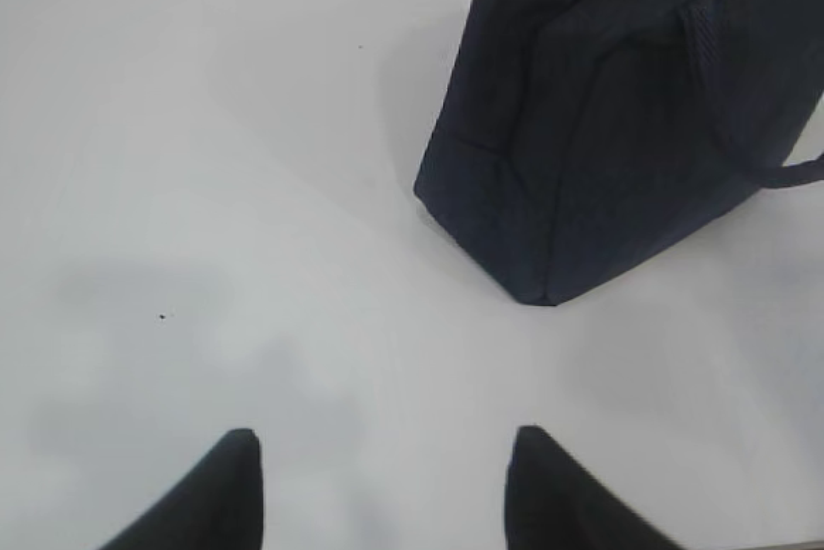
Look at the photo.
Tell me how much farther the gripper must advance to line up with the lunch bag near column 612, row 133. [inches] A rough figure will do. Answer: 10
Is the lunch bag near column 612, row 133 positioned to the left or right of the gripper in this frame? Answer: right
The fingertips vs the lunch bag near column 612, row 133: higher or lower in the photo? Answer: lower
